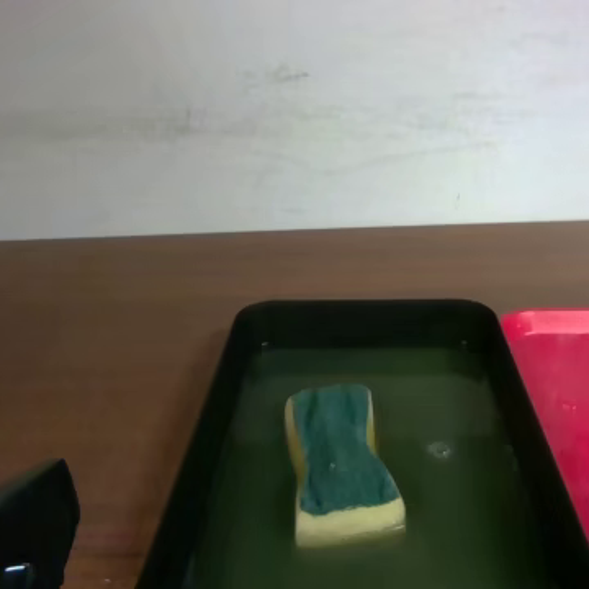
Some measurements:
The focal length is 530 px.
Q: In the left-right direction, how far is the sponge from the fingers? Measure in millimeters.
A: 4 right
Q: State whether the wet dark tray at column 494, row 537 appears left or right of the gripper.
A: right
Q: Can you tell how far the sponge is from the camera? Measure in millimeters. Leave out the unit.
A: 262
